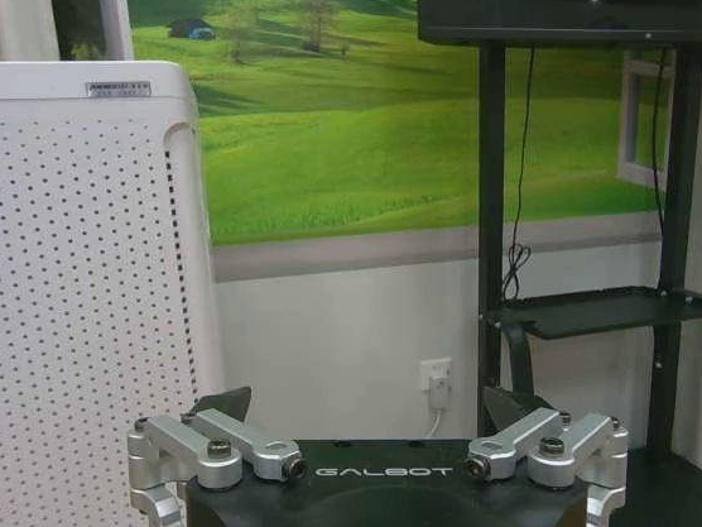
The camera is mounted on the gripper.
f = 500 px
Give me the depth of the spot at pixel (365,388).
A. 0.31 meters B. 1.27 meters C. 0.63 meters
Answer: B
Give me the depth of the spot at pixel (543,360).
A. 1.37 meters B. 4.59 meters C. 2.50 meters D. 0.75 meters
Answer: A
Give me the depth of the spot at pixel (65,464).
A. 0.62 meters B. 1.24 meters C. 2.45 meters D. 4.86 meters
Answer: A
